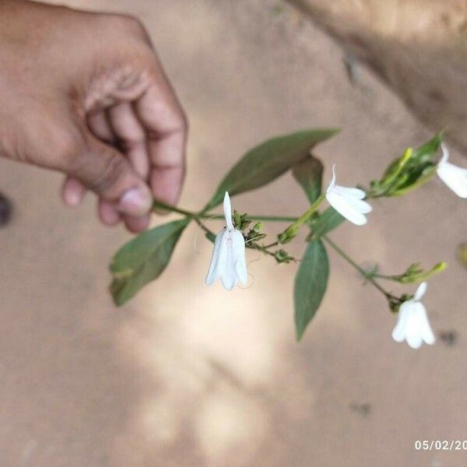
### How long is the green leaf near 268,163, as best you can tell? Reply in plain English.
From one end to the other, the green leaf near 268,163 is roughly 3.3 inches.

### Okay, and how long is the white flower near 228,254? Reply in plain English.
Measured end to end, the white flower near 228,254 is approximately 1.6 inches.

### Of the two, the green leaf near 268,163 and the white flower near 228,254, which is closest to the camera? Reply in plain English.
Between the white flower near 228,254 and the green leaf near 268,163, the nearer to the camera turns out to be the white flower.

